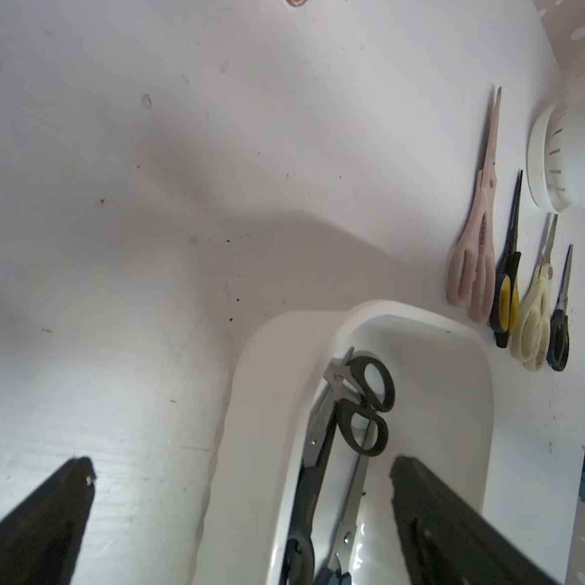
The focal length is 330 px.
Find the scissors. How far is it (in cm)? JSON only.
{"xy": [532, 325], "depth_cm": 37.7}
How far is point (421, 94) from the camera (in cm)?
25.9
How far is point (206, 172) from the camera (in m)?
0.163
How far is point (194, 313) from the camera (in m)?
0.163
